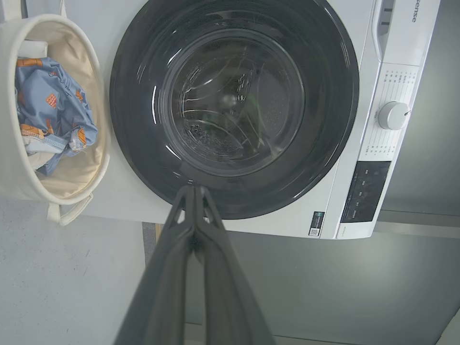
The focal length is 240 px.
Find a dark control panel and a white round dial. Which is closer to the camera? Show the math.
Dark control panel: pixel (362, 191), depth ≈ 49.8 cm
White round dial: pixel (392, 115), depth ≈ 42.4 cm
Compare the depths: 42.4 < 49.8
Closer: white round dial
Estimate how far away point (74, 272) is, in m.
0.805
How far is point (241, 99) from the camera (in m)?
0.504
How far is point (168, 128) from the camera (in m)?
0.531
